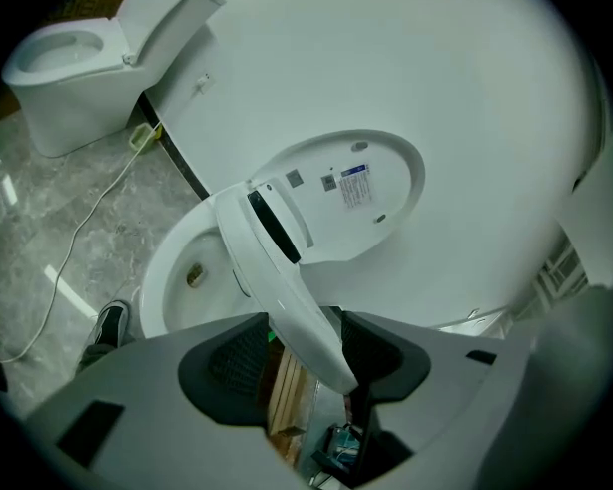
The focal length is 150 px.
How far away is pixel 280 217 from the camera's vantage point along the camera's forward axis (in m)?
0.512

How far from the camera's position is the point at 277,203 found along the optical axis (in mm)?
509

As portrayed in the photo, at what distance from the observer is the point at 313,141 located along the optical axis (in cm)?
38.8

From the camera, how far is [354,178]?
0.465m

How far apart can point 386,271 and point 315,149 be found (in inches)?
31.44

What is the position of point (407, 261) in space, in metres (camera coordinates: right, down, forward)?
(0.581, 0.100, 0.775)

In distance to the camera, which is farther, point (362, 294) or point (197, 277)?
point (362, 294)

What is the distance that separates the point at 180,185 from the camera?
672 millimetres

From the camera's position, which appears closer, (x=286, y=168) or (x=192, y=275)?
(x=286, y=168)

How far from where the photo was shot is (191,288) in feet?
1.646

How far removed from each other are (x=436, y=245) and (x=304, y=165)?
77.4 cm

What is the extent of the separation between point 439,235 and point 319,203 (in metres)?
0.631

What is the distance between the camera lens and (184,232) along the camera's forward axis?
33.1cm

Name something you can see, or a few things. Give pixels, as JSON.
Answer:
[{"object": "bowl", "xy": [177, 277]}]

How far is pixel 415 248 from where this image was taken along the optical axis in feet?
2.298

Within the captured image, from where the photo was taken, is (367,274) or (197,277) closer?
(197,277)

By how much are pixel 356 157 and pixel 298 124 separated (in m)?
0.244

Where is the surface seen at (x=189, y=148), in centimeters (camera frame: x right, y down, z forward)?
(-59.7, -49.1, 57.0)
